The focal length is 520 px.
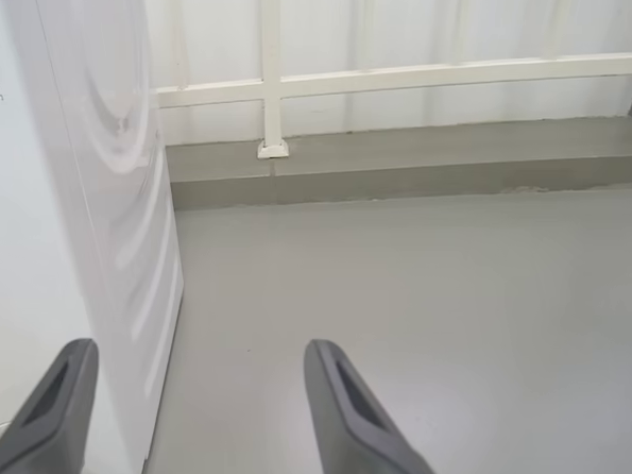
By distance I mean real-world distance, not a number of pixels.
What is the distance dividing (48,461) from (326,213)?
3.643ft

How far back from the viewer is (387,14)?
1.279 m

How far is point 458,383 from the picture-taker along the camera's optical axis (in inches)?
28.34

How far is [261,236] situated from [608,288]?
0.581m

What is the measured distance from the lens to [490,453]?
2.034 ft

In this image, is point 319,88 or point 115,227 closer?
point 115,227

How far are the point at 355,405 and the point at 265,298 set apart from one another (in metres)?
0.805

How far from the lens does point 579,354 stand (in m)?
0.774

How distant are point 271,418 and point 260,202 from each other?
0.656 metres

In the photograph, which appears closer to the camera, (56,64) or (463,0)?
(56,64)

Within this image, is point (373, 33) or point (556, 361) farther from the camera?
point (373, 33)

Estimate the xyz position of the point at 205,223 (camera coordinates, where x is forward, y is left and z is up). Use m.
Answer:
(1.148, 0.242, 0.032)

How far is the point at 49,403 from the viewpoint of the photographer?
7.7cm

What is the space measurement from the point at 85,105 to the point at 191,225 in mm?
722

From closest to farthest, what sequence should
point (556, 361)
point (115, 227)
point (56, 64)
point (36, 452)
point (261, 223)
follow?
point (36, 452)
point (56, 64)
point (115, 227)
point (556, 361)
point (261, 223)

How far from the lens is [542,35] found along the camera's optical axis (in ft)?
4.460

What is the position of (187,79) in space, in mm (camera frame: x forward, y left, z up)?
(1276, 308, 378)

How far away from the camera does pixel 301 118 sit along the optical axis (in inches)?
53.88

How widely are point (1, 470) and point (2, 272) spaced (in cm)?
37.2

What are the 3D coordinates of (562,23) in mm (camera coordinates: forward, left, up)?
(1326, -509, 446)

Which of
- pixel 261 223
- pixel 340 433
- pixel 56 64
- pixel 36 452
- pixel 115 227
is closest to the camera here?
pixel 36 452

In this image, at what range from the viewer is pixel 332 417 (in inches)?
3.58

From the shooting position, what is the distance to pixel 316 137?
4.552ft
